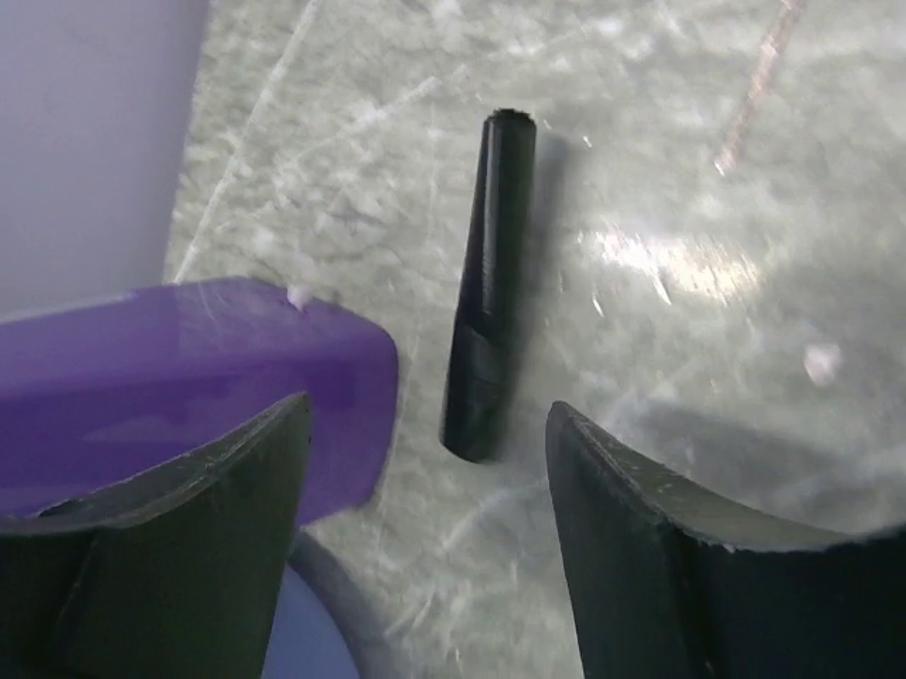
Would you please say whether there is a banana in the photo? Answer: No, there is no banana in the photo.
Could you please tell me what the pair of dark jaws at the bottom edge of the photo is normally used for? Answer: They are normally used for gripping and picking up objects.
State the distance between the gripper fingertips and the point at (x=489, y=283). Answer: 68 millimeters.
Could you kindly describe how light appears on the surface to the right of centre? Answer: A bright, glaring reflection.
